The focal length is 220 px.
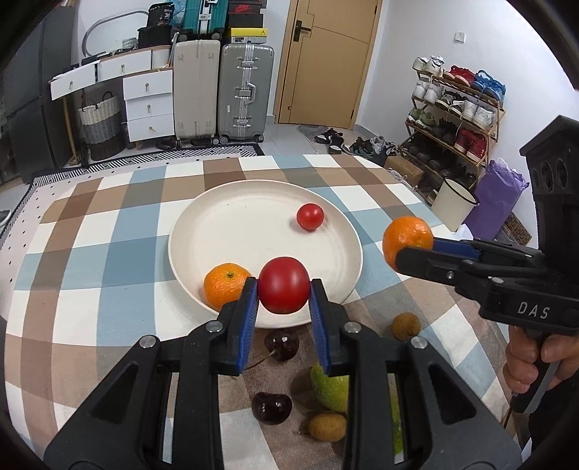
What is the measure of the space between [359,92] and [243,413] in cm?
304.2

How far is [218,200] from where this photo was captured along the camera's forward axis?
12.98 inches

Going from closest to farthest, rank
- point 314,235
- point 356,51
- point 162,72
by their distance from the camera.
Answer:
point 314,235, point 162,72, point 356,51

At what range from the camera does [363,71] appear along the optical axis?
211.4cm

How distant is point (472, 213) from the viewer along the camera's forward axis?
3.876 feet

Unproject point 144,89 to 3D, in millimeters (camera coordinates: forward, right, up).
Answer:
(1224, -1069, 1066)

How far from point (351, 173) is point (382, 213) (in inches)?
5.80

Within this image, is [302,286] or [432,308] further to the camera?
[432,308]

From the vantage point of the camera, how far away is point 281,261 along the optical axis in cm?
12.3

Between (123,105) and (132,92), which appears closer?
(132,92)

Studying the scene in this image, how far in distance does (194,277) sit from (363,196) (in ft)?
1.17

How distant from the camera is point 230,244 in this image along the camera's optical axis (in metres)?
0.29

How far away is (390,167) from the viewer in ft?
5.45

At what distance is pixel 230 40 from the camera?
1.23 meters

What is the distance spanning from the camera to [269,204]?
358 mm

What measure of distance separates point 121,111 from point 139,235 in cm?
190.2

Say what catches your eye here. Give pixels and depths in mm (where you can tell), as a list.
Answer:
- red tomato [284,285]: 112 mm
- green fruit [331,389]: 139 mm
- small orange [224,287]: 201 mm
- white plate [224,224]: 312 mm
- small tomato [310,216]: 317 mm
- shoe rack [445,114]

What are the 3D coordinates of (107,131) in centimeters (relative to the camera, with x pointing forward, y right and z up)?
(131.3, -149.1, 81.1)
